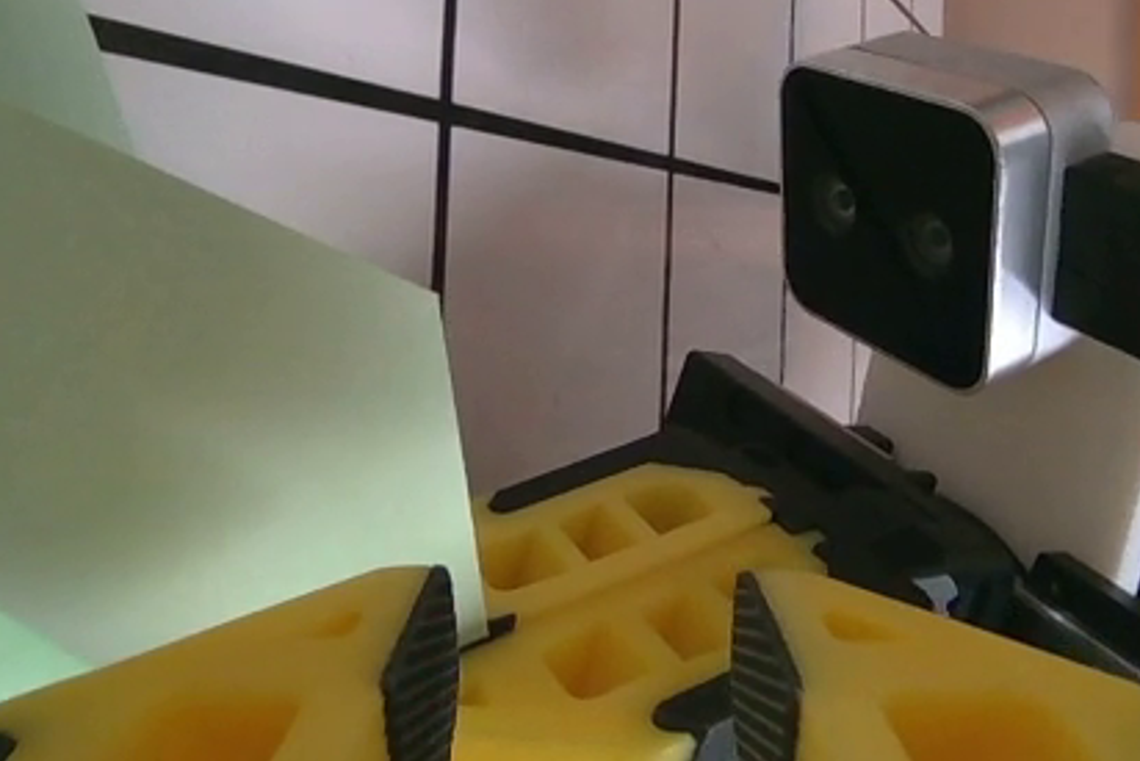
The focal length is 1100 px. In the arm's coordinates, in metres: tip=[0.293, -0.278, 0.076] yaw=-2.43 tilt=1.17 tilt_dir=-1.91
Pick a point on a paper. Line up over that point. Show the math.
Paper: at (131, 408)
Spot straight below the gripper: (316, 569)
Gap right in the picture ≈ -0.017 m
Gap up in the picture ≈ 0.017 m
Picture right, in the arm's axes = (cos(yaw), sin(yaw)) = (cos(-2.43), sin(-2.43)) = (-0.757, -0.653)
Picture up, in the arm's axes = (-sin(yaw), cos(yaw)) = (0.653, -0.757)
Move = gap right × picture right + gap up × picture up = -0.017 × (-0.757, -0.653) + 0.017 × (0.653, -0.757) = (0.024, -0.002) m
Target = tip + move = (0.293, -0.278) + (0.024, -0.002) = (0.317, -0.280) m
Length of the move = √(0.024² + (-0.002)²) = 0.024 m
Lined up already (within 0.02 m)? 0.024 ≥ 0.02, so no
